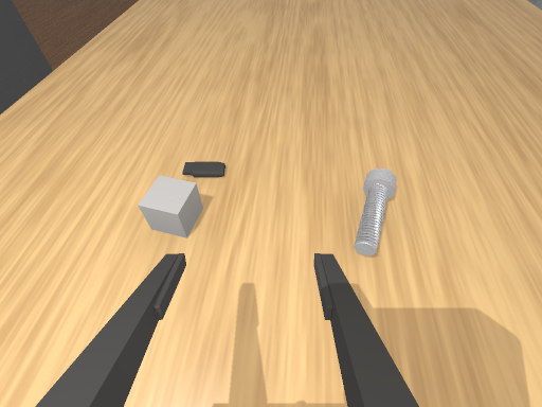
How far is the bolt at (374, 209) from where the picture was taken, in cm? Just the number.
21.4
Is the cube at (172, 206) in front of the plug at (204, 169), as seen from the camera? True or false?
True
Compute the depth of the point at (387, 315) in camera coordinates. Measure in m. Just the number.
0.183
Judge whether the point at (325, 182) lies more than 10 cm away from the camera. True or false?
True
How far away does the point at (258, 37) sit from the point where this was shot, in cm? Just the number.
45.4
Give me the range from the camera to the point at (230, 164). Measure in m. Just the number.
0.269
